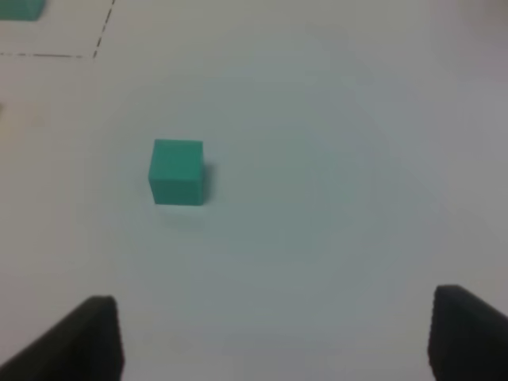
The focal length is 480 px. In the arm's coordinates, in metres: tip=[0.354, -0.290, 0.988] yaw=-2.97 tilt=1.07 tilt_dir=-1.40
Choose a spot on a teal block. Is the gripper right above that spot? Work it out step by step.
Teal block: pixel (177, 171)
Where the gripper would land: below the image
Error right in the image ≈ -0.055 m
Error up in the image ≈ 0.196 m
Image right, in the arm's axes = (cos(yaw), sin(yaw)) = (cos(-2.97), sin(-2.97)) = (-0.985, -0.171)
Image up, in the arm's axes = (-sin(yaw), cos(yaw)) = (0.171, -0.985)
Move = error right × image right + error up × image up = -0.055 × (-0.985, -0.171) + 0.196 × (0.171, -0.985) = (0.088, -0.184) m
Goal = tip + move = (0.354, -0.290) + (0.088, -0.184) = (0.442, -0.474) m
Distance to move = √(0.088² + (-0.184)²) = 0.204 m
Lined up (within 0.02 m)? 0.204 ≥ 0.02, so no
